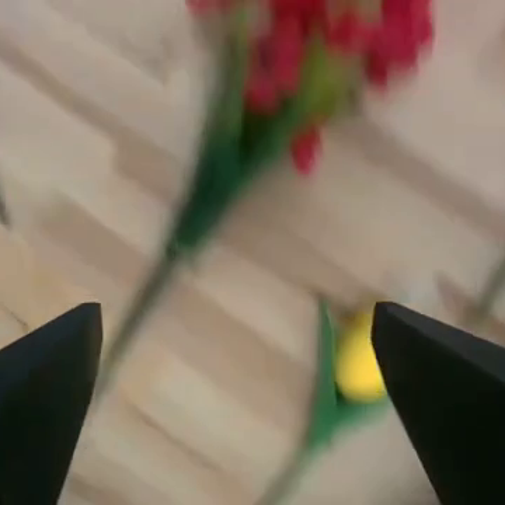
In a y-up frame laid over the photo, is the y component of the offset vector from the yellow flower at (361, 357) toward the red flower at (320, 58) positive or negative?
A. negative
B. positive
B

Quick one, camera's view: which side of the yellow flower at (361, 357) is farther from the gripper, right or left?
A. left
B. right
B

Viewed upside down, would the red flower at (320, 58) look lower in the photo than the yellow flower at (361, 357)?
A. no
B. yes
B

